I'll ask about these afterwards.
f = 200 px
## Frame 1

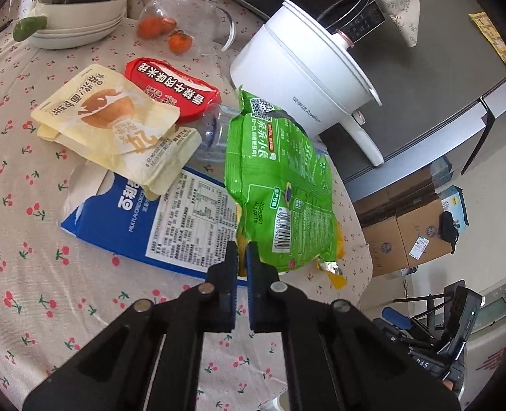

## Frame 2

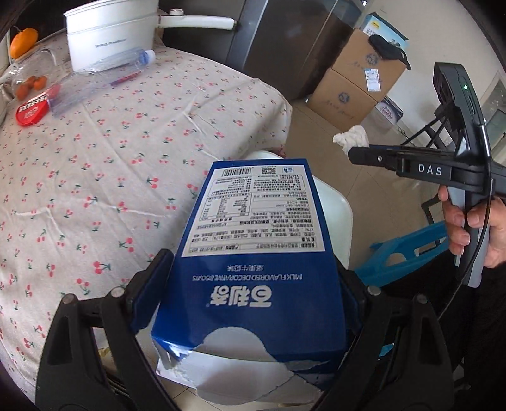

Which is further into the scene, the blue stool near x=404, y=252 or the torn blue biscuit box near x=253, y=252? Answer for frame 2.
the blue stool
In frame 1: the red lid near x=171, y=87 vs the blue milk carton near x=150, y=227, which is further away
the red lid
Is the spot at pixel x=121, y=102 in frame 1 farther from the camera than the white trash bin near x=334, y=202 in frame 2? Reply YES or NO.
NO
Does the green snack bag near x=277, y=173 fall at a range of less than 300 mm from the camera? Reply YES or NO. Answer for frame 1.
YES
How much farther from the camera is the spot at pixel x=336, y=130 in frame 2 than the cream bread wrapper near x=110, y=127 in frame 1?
887 mm
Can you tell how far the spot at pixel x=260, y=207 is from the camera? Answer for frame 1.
roughly 132 mm
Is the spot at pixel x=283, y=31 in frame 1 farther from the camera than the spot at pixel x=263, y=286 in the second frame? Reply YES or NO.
YES
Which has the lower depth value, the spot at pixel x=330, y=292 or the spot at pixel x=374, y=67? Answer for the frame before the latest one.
the spot at pixel x=330, y=292
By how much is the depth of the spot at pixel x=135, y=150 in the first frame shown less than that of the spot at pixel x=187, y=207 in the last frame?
68 mm
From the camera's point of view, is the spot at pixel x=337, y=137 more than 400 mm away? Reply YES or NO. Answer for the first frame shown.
YES
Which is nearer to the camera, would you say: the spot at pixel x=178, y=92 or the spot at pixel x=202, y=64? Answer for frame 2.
the spot at pixel x=178, y=92
